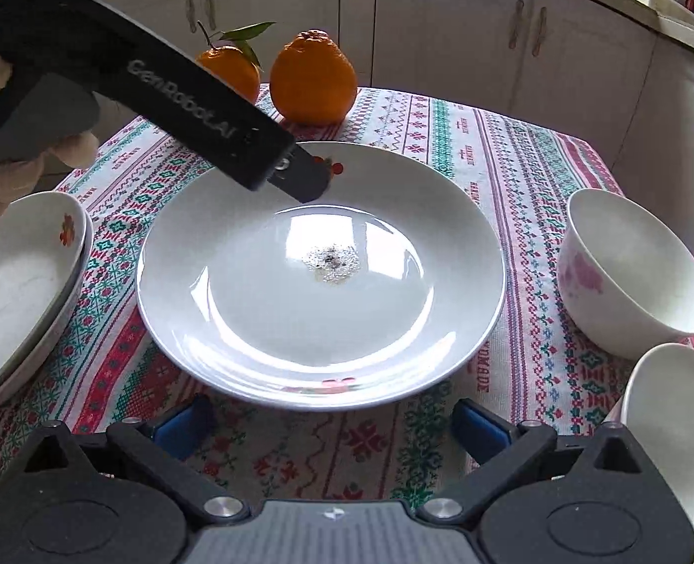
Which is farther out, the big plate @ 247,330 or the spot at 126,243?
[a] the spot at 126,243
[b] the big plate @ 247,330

a

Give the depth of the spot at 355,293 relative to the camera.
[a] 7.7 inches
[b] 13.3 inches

a

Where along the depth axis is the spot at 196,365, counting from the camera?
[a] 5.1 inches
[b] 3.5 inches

a

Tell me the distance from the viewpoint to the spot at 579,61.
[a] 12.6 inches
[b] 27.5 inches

b

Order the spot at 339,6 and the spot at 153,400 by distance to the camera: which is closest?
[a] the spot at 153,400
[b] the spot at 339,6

a

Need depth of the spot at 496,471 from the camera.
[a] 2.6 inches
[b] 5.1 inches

a

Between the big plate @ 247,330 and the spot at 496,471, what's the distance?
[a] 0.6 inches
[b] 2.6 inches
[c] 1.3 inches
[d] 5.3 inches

d

